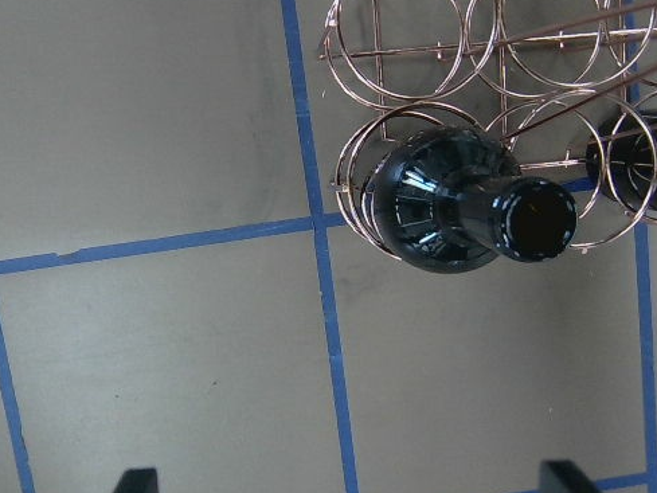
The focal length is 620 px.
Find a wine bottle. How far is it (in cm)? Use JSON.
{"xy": [452, 204], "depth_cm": 25.8}
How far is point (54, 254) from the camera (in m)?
0.45
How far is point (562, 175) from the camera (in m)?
0.45
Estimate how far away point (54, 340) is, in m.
0.46
